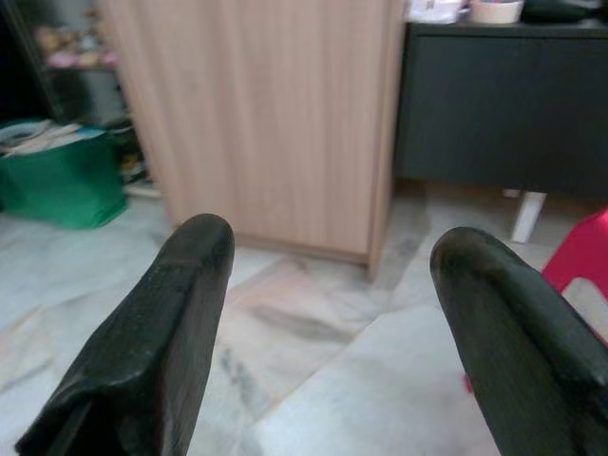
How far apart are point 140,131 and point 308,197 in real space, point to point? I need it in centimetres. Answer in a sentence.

In the real scene, point 140,131 and point 308,197 are separated by 43.3 cm, point to point.

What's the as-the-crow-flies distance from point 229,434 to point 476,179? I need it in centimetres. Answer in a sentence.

Measured in 3D, the distance from point 229,434 to point 476,179 is 76.9 cm.

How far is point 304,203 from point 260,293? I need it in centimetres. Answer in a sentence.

Taking depth into account, point 304,203 and point 260,293 are 25.7 cm apart.

